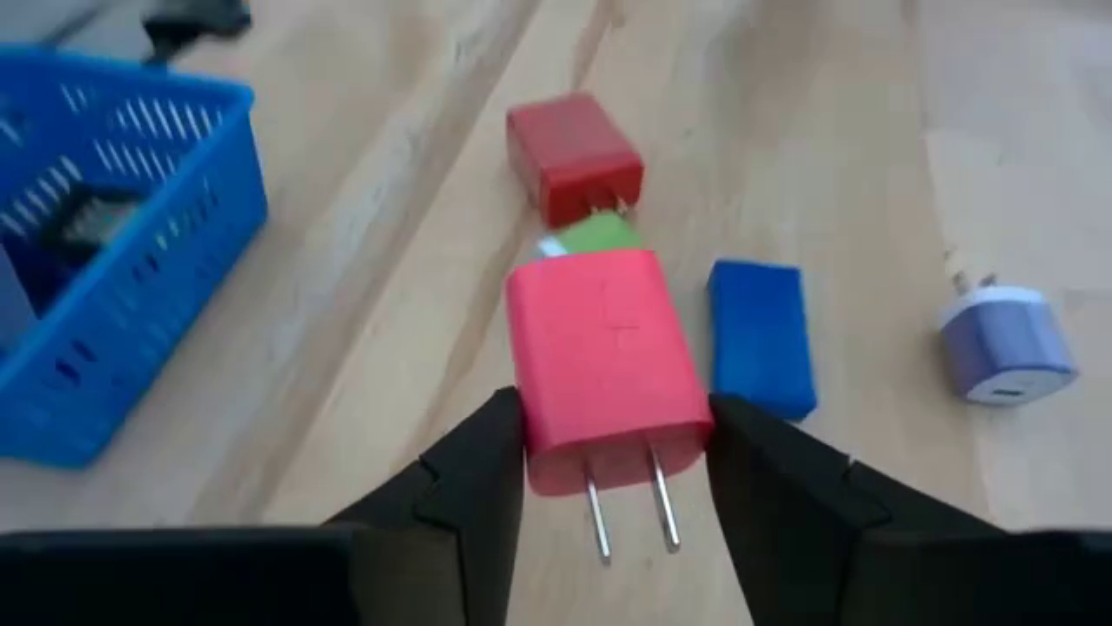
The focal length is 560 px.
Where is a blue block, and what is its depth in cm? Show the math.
Location: (763, 336)
Edge pixels: (713, 342), (808, 339)
Size in the image = √((808 - 713)² + (342 - 339)²) = 95 px
True size ≈ 3.6 cm
Distance = focal length × true size / size in the image = 560 × 3.6 / 95 = 21.2 cm
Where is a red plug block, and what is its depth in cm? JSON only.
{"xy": [607, 367], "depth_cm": 10.0}
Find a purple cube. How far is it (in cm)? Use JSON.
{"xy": [1008, 341], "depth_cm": 19.5}
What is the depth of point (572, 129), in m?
0.254
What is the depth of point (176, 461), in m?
0.193
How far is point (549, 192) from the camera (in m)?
0.238
